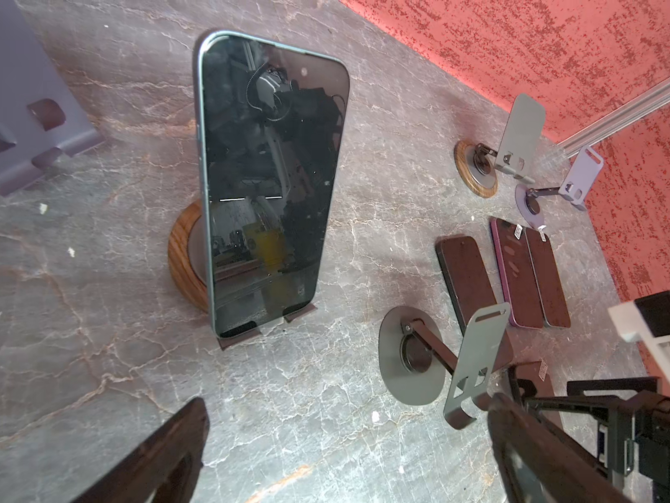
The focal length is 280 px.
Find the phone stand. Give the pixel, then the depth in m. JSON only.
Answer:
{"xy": [179, 256], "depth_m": 0.194}

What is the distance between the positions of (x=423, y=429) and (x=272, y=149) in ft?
0.815

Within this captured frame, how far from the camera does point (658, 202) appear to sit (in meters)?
0.571

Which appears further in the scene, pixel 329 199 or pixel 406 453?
pixel 406 453

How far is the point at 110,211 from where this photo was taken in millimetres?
191

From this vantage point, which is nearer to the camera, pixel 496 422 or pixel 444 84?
pixel 496 422

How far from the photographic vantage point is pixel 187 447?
8.5 cm

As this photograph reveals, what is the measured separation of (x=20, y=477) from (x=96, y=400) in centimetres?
3.6

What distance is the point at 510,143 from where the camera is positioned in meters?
0.369

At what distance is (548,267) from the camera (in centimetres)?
43.5

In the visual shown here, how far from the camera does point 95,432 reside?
0.156 metres

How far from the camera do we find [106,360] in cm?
16.7

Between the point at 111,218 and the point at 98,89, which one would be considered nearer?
the point at 111,218

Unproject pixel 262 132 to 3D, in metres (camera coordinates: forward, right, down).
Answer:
(0.125, -0.031, -0.049)

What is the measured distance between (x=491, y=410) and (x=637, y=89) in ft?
2.838

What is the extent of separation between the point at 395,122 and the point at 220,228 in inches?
12.43

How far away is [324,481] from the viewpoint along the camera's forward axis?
19.9 cm

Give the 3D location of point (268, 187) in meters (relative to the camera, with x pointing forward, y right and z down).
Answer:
(0.141, -0.032, -0.029)
